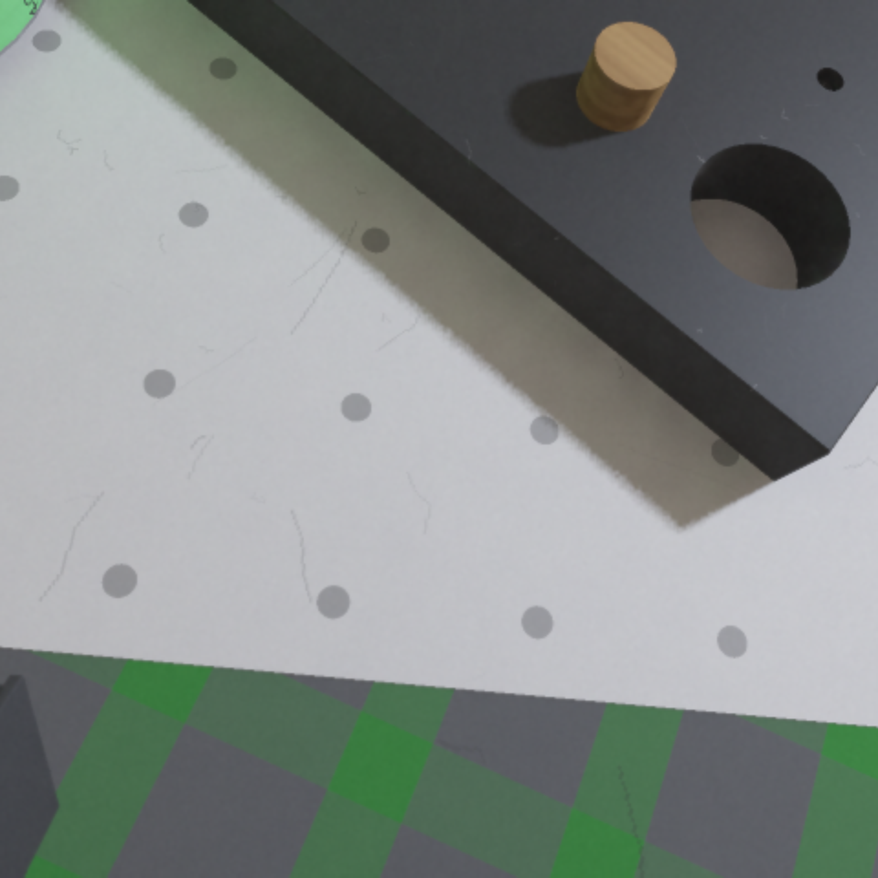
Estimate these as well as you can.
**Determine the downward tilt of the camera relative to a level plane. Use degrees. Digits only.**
70

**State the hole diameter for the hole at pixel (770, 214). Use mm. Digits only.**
30

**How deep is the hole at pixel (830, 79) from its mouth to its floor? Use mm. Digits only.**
3

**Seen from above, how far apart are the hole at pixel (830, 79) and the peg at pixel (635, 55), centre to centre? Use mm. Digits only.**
45

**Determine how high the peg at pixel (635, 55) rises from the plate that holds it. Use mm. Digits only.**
11

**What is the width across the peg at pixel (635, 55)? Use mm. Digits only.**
14

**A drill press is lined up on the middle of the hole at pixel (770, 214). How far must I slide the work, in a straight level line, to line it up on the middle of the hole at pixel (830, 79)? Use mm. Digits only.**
36

